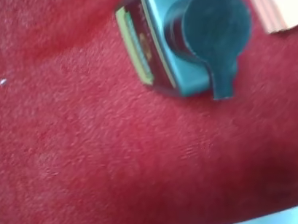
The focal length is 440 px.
Question: Say the depth of the bottle located at 184,32. A rough figure will do. Answer in a sentence.
Answer: Along the camera's viewing axis, the bottle located at 184,32 is 183 millimetres out.

Question: So how far away from us is point 0,102 in this picture? A rough figure will do. Tell me briefly.
Answer: The depth of point 0,102 is 296 millimetres.

Question: How far does point 64,79 lie from the point of view of this shot? A rough figure will do. Answer in a sentence.
Answer: As far as I can tell, point 64,79 is 304 millimetres from the camera.

Question: How far is point 208,176 to the bottle located at 184,32? A rough figure will do. Answer in a sentence.
Answer: Going straight from point 208,176 to the bottle located at 184,32 covers 177 millimetres.

